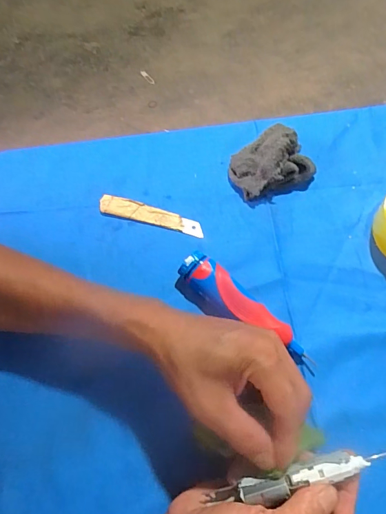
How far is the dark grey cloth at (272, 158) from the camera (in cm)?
45.3
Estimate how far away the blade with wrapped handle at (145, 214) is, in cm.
43.9
